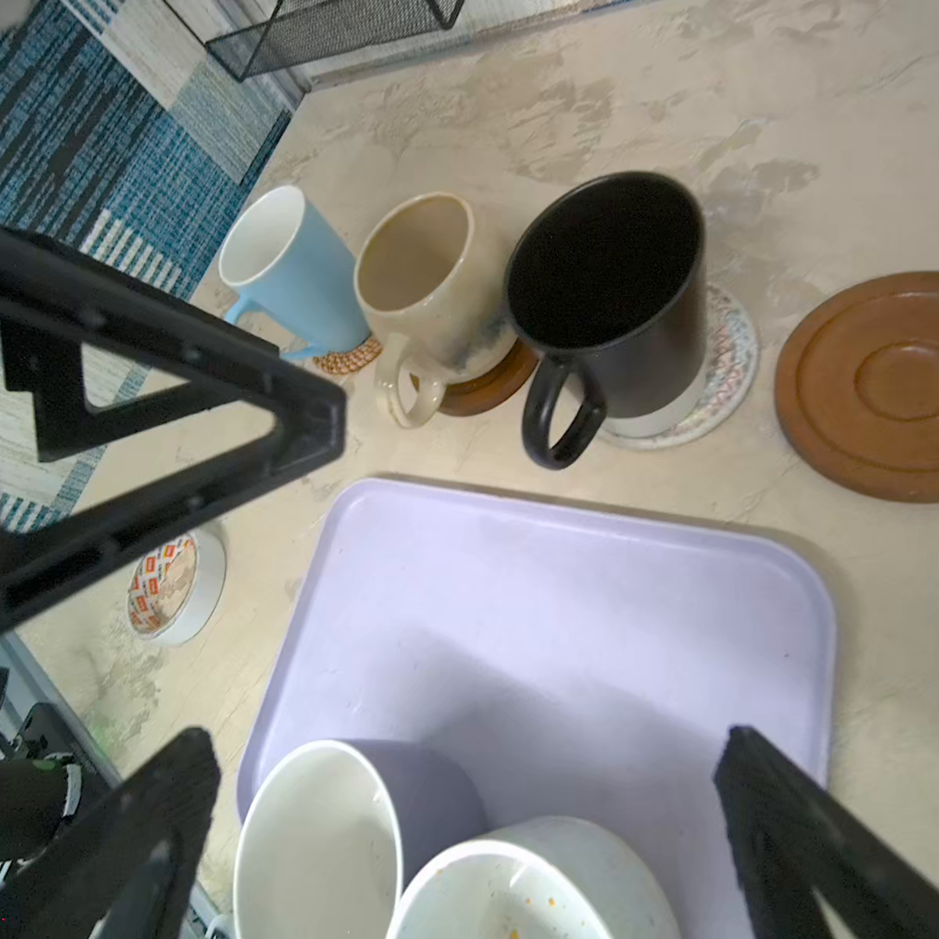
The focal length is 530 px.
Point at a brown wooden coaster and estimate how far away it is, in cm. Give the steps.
Pixel: (927, 379)
Endpoints: (929, 272), (929, 501)
Size in the image = 501 - 272 = 229 px
Actual size ~ 11.0 cm
Distance = focal length * actual size / size in the image = 530 * 11.0 / 229 = 25.5 cm
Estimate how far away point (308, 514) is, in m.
0.418
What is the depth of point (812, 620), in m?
0.239
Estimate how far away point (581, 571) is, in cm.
29.7
